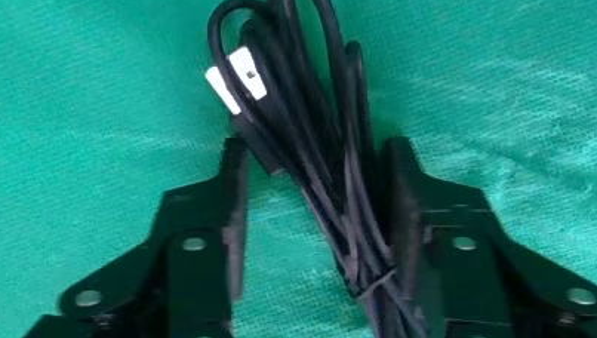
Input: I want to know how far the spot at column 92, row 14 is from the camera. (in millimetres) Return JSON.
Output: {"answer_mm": 146}
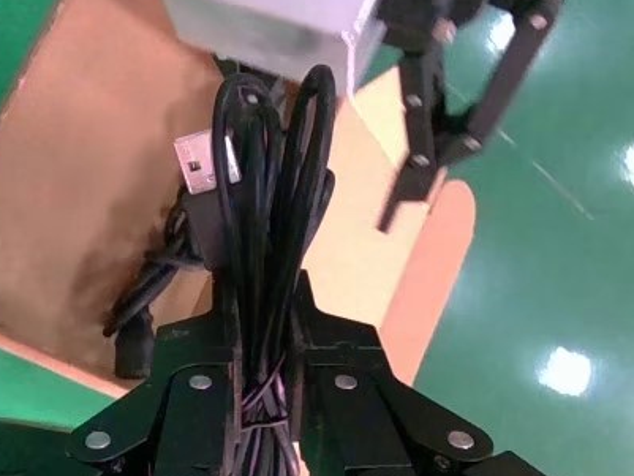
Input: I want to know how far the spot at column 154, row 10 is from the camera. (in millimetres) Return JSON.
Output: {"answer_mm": 425}
